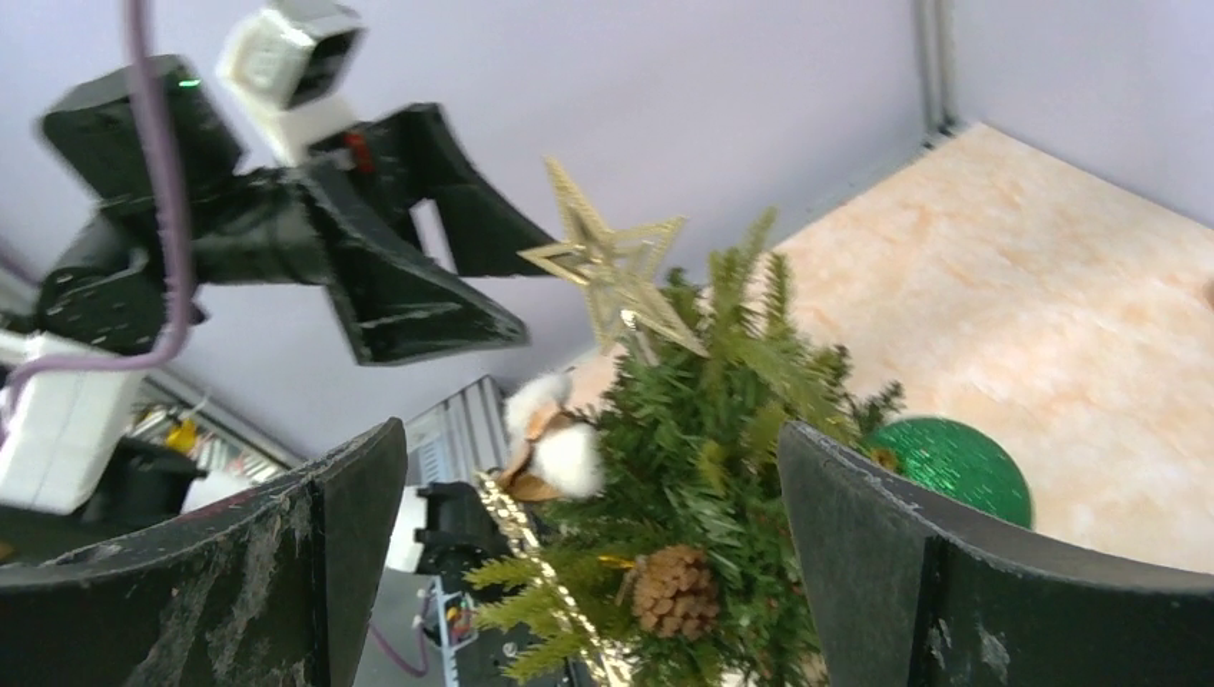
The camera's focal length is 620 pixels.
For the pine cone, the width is 3.5 cm.
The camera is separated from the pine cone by 24.9 cm.
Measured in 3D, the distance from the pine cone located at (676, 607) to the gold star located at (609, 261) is 14.1 cm.
